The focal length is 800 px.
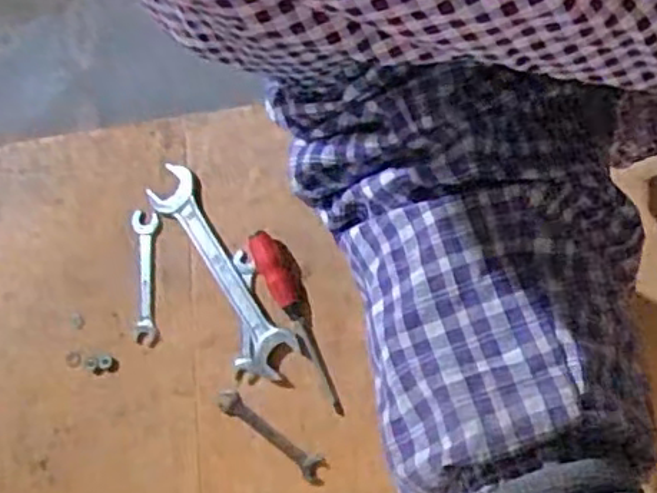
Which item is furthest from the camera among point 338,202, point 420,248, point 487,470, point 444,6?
point 338,202

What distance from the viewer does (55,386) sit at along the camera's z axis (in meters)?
1.013

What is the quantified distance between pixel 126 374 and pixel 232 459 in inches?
6.33

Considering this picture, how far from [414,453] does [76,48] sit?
952mm

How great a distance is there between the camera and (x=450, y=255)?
1.050 ft

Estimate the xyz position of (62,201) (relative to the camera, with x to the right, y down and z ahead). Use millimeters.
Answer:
(-330, -57, 1025)

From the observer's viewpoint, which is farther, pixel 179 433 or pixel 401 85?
pixel 179 433

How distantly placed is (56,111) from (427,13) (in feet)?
3.064

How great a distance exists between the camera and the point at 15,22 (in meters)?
1.166

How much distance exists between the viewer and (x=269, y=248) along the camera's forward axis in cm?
92.4

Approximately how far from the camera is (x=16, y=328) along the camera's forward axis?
1016mm

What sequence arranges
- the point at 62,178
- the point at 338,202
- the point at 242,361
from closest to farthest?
the point at 338,202
the point at 242,361
the point at 62,178

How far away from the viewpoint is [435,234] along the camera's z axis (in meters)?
0.326

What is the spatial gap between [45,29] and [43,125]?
159 mm

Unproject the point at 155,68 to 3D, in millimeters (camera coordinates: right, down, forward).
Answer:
(-225, -233, 1059)

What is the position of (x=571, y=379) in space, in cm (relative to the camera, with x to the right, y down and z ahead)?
(9.1, 4.9, 29.2)

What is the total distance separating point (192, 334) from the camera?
0.949 meters

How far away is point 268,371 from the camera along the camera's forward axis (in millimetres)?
920

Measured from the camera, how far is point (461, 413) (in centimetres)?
29.4

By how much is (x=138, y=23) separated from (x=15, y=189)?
0.274 m

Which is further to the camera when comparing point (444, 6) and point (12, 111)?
point (12, 111)

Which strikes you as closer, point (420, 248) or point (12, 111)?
point (420, 248)

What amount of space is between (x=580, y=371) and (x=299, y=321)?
630mm
